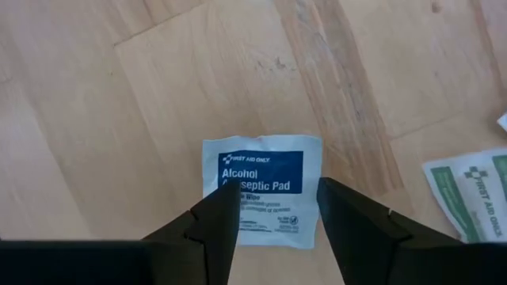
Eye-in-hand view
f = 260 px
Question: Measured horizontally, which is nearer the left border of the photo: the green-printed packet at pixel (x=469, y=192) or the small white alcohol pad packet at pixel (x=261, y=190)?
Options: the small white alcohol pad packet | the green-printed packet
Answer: the small white alcohol pad packet

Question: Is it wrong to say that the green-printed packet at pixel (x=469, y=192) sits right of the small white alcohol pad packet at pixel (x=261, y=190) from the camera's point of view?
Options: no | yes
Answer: no

